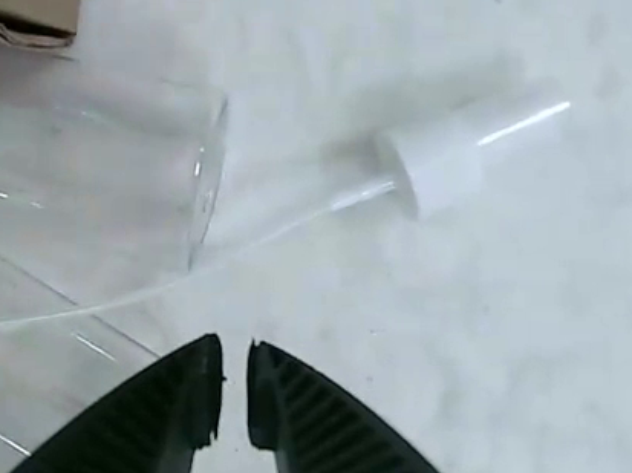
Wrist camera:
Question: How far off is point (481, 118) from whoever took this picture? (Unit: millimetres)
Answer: 181 mm.

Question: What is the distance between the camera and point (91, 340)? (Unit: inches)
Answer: 7 in.

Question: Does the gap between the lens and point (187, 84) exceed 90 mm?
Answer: Yep.

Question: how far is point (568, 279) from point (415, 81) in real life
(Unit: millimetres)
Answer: 67 mm.

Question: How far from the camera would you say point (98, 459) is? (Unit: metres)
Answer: 0.10 m.

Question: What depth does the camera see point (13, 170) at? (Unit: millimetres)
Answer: 177 mm.

